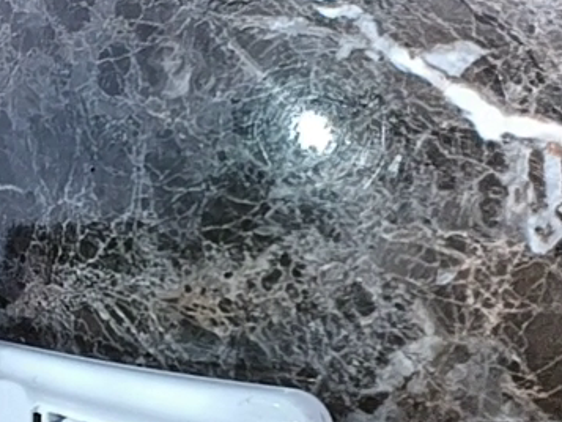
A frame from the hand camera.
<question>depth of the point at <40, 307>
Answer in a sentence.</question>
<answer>It's roughly 161 mm from the lens.</answer>
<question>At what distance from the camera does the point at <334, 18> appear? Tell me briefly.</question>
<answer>Approximately 129 mm.</answer>
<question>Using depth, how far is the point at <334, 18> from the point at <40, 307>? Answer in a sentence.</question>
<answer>My estimate is 126 mm.</answer>
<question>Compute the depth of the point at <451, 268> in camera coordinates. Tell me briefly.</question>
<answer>Maybe 109 mm.</answer>
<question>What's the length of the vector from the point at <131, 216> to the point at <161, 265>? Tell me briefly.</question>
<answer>Roughly 18 mm.</answer>
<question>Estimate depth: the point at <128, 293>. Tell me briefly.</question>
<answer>Roughly 145 mm.</answer>
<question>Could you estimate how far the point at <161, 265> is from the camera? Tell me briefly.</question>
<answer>About 141 mm from the camera.</answer>
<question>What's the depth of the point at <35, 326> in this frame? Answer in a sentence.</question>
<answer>Its depth is about 161 mm.</answer>
